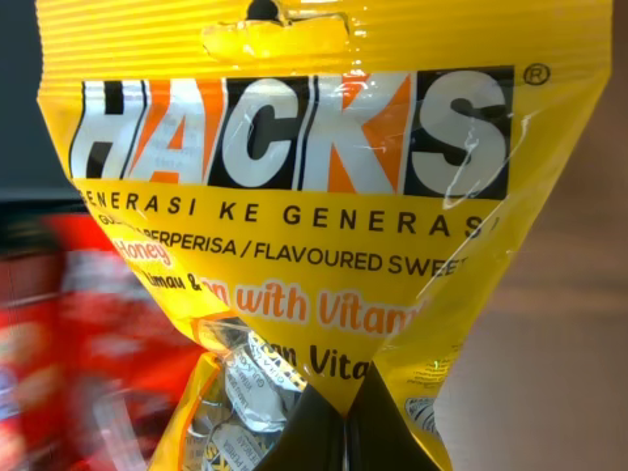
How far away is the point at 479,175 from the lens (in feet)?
0.276

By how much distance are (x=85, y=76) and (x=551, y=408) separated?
0.251 m

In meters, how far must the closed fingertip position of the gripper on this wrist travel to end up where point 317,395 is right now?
0.020

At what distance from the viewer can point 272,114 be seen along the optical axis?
0.095m

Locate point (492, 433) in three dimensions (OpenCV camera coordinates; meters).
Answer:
(0.100, 0.110, 0.230)

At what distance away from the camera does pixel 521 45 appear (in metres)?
0.083

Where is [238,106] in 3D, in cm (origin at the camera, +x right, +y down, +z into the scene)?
(-1.7, -2.9, 9.7)

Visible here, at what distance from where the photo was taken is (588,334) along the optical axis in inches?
8.10

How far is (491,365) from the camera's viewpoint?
8.80 inches

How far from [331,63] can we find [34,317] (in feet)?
0.657

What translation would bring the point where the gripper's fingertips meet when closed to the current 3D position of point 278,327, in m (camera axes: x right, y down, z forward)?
(-0.013, -0.016, -0.009)

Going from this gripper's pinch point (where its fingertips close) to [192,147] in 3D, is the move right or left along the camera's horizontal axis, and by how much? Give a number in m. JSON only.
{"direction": "left", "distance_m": 0.033}

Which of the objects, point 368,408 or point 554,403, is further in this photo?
point 554,403

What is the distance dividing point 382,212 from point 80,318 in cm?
19.0

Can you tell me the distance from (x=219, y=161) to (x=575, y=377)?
8.44 inches

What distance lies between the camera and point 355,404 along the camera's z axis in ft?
0.234

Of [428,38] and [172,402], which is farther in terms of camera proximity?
[172,402]

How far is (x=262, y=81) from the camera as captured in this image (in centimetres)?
9.6

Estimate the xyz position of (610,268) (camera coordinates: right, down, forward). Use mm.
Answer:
(145, 16, 197)

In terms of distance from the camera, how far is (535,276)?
8.20 inches

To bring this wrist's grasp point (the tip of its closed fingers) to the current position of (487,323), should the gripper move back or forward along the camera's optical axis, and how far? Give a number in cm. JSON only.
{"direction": "forward", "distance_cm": 12.5}

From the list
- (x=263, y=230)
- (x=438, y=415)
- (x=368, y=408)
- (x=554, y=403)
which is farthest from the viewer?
(x=438, y=415)

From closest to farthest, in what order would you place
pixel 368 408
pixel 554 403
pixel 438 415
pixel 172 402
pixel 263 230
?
pixel 368 408 → pixel 263 230 → pixel 172 402 → pixel 554 403 → pixel 438 415

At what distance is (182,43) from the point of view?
0.101 meters

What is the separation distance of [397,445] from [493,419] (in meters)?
0.201

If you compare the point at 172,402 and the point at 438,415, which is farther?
the point at 438,415
